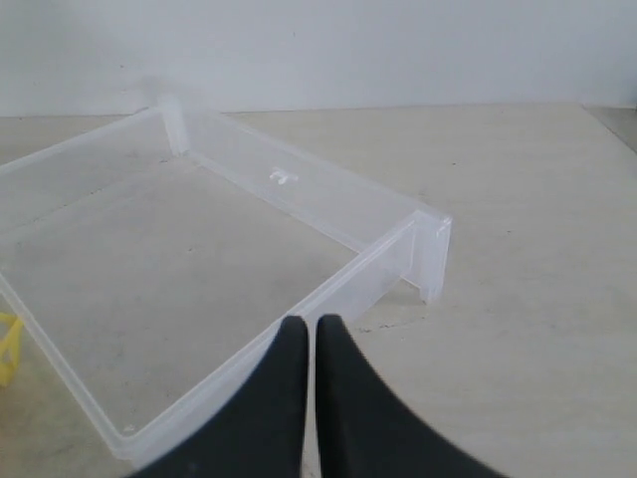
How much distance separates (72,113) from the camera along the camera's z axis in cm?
66.4

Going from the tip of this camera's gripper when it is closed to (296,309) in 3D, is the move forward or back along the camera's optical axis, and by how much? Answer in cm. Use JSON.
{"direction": "forward", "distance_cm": 15.5}

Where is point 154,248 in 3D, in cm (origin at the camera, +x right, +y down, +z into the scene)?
(-14.1, 2.6, 42.9)

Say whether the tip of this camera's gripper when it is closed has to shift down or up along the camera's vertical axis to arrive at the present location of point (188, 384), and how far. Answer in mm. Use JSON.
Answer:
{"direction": "down", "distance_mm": 74}

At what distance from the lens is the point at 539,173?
51.9 centimetres

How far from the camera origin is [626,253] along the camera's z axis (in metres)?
0.411

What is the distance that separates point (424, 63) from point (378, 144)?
0.136 metres

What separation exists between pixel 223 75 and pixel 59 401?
0.444 meters

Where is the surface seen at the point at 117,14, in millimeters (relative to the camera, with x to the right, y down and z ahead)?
(-236, -242, 588)

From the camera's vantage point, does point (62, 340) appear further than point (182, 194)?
No

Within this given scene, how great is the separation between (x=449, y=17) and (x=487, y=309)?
0.385 meters

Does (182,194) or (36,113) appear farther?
(36,113)

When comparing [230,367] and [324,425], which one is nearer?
[324,425]

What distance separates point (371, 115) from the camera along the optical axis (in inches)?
25.61

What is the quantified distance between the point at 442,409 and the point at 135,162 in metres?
0.399

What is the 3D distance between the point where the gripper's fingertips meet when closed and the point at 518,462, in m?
0.211

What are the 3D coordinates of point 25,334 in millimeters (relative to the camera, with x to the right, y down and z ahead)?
(-202, 80, 343)

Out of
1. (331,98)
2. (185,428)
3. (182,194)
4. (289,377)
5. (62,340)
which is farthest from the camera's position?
(331,98)

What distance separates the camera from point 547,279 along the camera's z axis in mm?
388

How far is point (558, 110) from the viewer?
0.652 m

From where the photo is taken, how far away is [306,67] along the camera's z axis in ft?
2.058

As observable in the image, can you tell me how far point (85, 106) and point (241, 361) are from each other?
0.537m

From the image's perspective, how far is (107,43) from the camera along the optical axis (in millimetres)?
608

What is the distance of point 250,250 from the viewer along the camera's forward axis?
42.4 cm

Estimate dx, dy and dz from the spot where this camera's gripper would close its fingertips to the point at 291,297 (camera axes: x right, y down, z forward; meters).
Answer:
(-0.019, 0.029, 0.256)

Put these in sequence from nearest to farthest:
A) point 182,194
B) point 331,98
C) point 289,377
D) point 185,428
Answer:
1. point 289,377
2. point 185,428
3. point 182,194
4. point 331,98

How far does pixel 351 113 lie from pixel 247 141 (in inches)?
8.69
